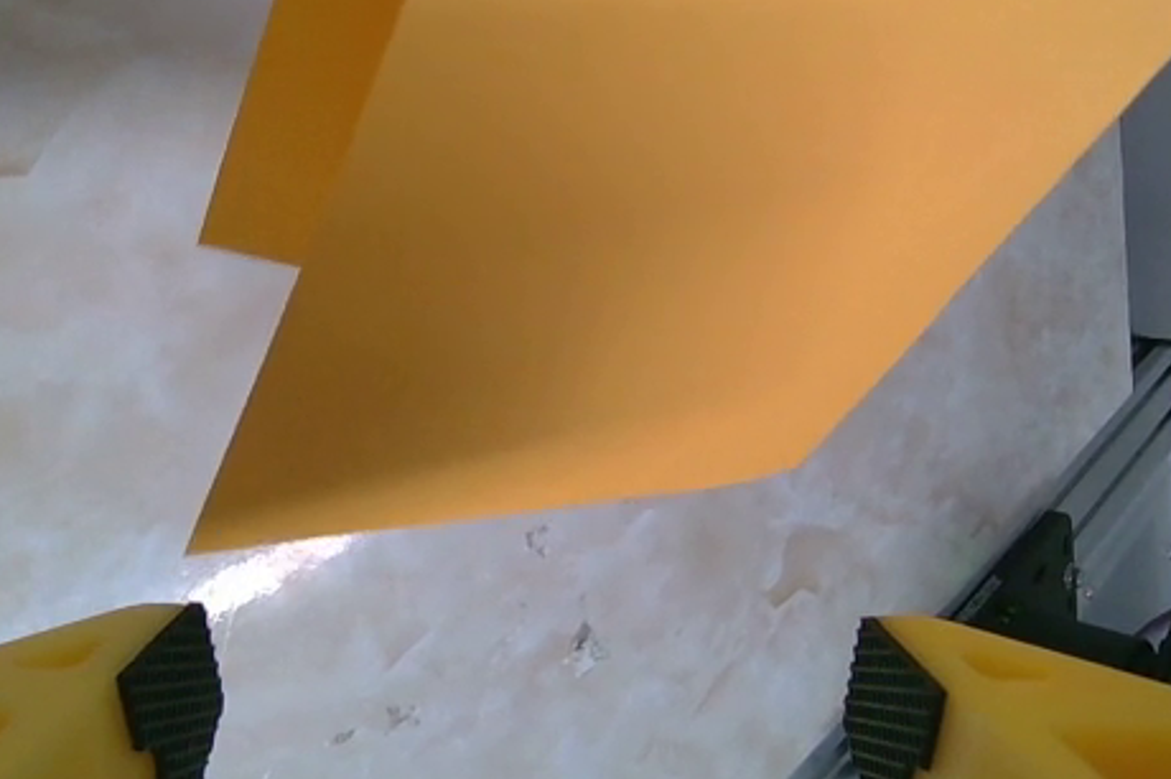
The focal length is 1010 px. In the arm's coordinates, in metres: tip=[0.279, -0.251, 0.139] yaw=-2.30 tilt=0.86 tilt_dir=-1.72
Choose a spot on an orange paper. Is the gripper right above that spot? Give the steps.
Orange paper: pixel (708, 3)
Going straight down, the gripper lands at: (57, 464)
Offset right in the image ≈ 0.005 m
Offset up in the image ≈ 0.058 m
Image right, in the arm's axes = (cos(yaw), sin(yaw)) = (cos(-2.30), sin(-2.30)) = (-0.666, -0.746)
Image up, in the arm's axes = (-sin(yaw), cos(yaw)) = (0.746, -0.666)
Move = offset right · image right + offset up · image up = 0.005 · (-0.666, -0.746) + 0.058 · (0.746, -0.666) = (0.040, -0.042) m
Target = tip + move = (0.279, -0.251) + (0.040, -0.042) = (0.319, -0.293) m
Length of the move = √(0.040² + (-0.042)²) = 0.058 m
Lined up (within 0.02 m)? 0.058 ≥ 0.02, so no
